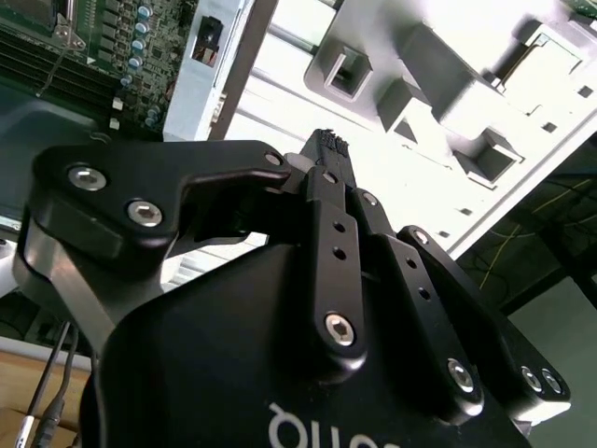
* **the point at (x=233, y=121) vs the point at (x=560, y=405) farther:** the point at (x=233, y=121)
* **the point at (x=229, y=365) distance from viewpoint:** 62 mm
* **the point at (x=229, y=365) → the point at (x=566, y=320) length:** 1972 mm
